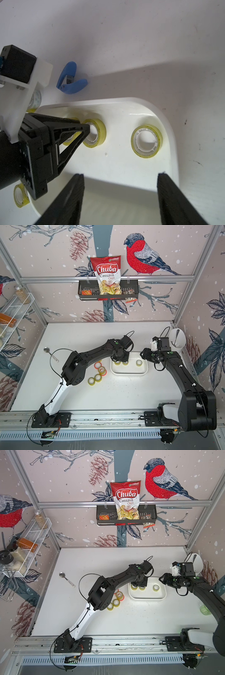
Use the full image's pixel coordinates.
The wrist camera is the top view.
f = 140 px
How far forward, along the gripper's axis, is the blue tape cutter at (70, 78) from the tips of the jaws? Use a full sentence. Along the gripper's pointing direction, the blue tape cutter at (70, 78) lies ahead of the fingertips by 0.211 metres.
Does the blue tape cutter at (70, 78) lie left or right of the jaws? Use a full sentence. Relative to my fingers, the blue tape cutter at (70, 78) is on my left.
